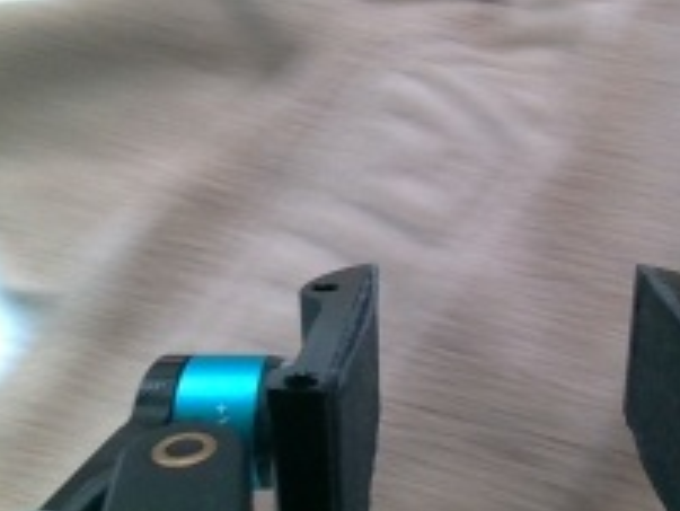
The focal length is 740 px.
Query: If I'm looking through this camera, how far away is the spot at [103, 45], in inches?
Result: 9.9 in from the camera.
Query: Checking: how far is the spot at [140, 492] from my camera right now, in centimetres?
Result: I'd estimate 6.6 cm.
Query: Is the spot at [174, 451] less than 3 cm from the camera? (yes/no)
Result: No.
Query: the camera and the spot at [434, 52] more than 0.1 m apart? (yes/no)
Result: Yes.
